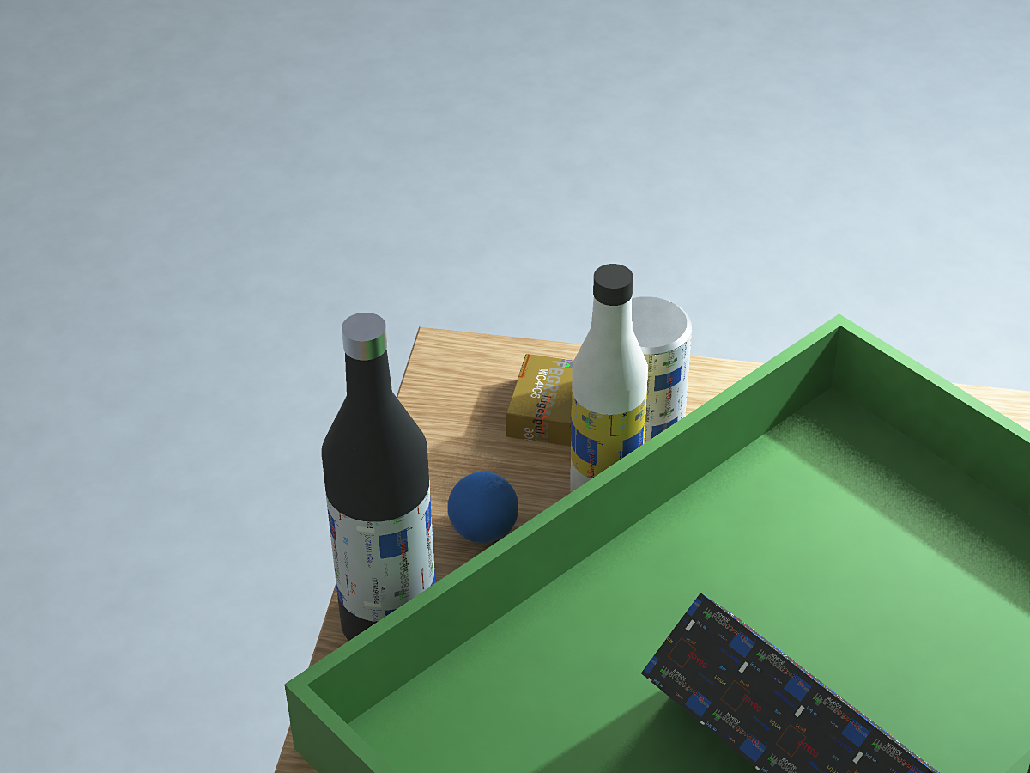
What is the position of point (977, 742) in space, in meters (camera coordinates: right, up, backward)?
(0.339, -0.261, -1.320)

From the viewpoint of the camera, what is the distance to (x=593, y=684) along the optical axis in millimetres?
1363

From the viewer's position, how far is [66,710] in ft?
6.983

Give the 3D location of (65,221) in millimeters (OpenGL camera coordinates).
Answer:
(-707, 260, -2836)

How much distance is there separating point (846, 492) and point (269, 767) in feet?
2.830

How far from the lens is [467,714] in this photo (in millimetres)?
1343

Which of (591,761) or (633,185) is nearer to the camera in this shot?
(591,761)

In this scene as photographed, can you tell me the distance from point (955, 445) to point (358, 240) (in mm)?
1442

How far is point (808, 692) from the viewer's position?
1240 millimetres

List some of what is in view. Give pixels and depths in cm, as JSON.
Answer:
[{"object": "bottle", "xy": [375, 487], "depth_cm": 126.5}]

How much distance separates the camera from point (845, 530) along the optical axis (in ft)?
4.846

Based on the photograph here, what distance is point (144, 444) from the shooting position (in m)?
2.461

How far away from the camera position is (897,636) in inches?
54.87

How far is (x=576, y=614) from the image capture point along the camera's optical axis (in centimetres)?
141.3

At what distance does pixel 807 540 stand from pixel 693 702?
0.801 feet

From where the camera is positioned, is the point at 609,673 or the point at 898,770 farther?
the point at 609,673

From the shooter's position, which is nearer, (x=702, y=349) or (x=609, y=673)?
(x=609, y=673)

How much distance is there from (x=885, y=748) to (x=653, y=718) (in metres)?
0.198
